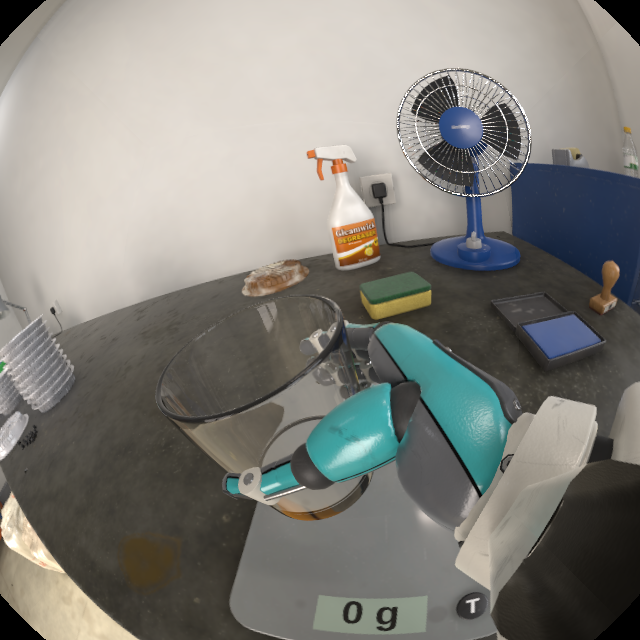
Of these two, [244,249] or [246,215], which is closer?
[246,215]

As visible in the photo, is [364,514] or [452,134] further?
[452,134]

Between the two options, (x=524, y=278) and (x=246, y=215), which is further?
(x=246, y=215)

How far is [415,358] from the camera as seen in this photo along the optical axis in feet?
0.21

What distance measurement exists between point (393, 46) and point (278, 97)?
0.36 meters

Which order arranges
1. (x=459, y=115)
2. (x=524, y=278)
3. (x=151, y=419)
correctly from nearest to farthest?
(x=151, y=419)
(x=459, y=115)
(x=524, y=278)

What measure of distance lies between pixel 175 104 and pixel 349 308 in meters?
0.82

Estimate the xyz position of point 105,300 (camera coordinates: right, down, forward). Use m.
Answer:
(-1.013, -0.092, 0.897)

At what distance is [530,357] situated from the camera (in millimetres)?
208

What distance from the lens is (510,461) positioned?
1.10 inches

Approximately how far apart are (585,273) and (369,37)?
0.80m

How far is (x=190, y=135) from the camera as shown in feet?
1.81

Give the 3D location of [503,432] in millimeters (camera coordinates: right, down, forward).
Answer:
(35, 21, 36)

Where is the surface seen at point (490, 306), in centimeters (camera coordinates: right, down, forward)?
(24.3, -1.9, 30.6)

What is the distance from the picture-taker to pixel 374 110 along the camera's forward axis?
1.636ft

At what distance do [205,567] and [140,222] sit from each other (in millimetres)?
973

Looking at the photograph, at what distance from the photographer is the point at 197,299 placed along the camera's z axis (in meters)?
0.64

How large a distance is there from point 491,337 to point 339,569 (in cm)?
27.9

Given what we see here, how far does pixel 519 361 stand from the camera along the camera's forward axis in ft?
0.69

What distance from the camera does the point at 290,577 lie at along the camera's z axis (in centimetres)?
9.4

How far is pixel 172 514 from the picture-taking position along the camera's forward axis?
15.0 cm

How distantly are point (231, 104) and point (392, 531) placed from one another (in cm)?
88.5

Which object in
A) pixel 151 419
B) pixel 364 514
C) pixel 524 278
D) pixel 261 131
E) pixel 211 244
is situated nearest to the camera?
pixel 364 514
